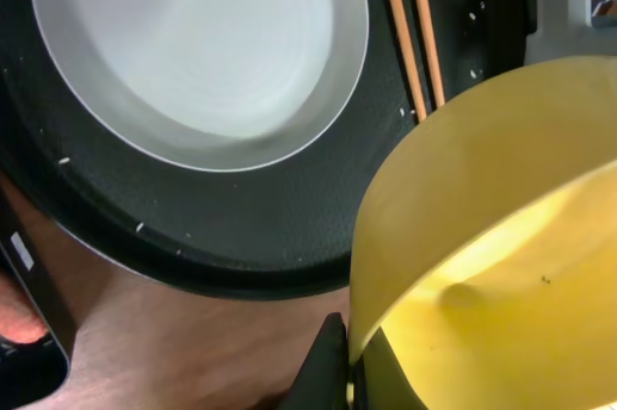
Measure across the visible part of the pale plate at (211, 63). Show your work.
True span ≈ 17.5 cm
Opposite edges: (62, 76), (358, 76)
Apparent span = 358 − 62 = 296 px
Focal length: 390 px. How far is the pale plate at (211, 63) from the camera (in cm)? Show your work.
Distance from the camera = focal length × true span / apparent span = 390 × 17.5 / 296 = 23.1 cm
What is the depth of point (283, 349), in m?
0.340
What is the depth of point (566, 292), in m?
0.141
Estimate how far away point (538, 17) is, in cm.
28.7
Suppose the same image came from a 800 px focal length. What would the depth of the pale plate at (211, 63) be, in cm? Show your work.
Distance from the camera = focal length × true span / apparent span = 800 × 17.5 / 296 = 47.3 cm
